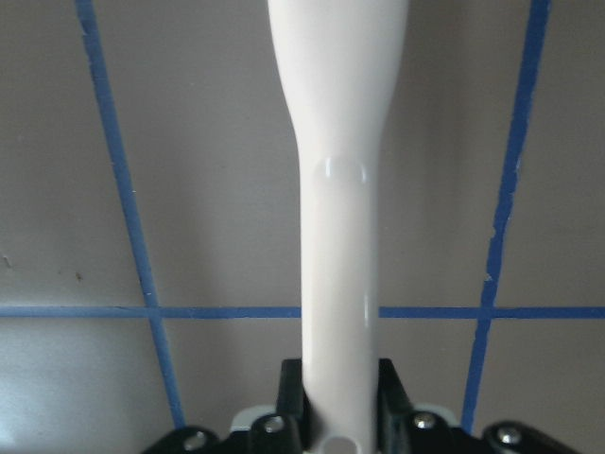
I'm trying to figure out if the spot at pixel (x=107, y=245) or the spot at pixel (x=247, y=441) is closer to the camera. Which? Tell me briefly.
The spot at pixel (x=247, y=441) is closer to the camera.
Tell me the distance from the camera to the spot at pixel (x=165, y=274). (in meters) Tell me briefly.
The spot at pixel (x=165, y=274) sits about 0.308 metres away.
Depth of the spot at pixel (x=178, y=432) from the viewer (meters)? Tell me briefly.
It's roughly 0.105 metres from the lens.
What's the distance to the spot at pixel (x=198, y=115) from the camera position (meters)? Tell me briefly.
0.256 metres or so.
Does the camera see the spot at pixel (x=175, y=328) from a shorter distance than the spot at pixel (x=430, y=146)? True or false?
false
